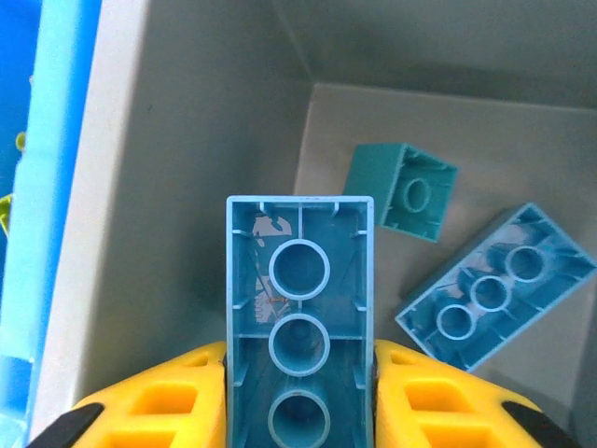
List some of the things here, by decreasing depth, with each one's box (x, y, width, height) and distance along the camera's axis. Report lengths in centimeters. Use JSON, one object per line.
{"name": "gray plastic bin", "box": [32, 0, 565, 446], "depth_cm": 14.5}
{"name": "blue plastic bin", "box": [0, 0, 101, 447], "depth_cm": 7.5}

